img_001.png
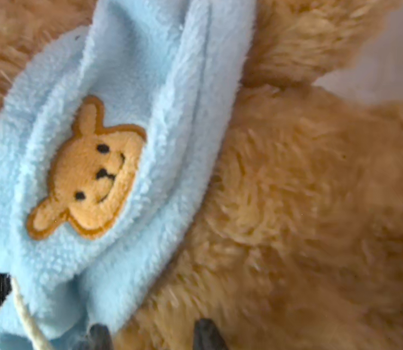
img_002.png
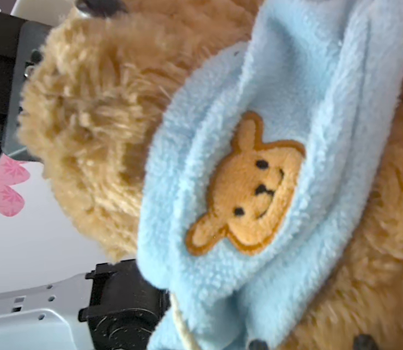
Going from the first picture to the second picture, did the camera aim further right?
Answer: No.
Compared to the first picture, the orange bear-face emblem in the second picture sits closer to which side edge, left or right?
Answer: Right.
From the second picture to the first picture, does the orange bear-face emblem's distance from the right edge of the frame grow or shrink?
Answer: Grow.
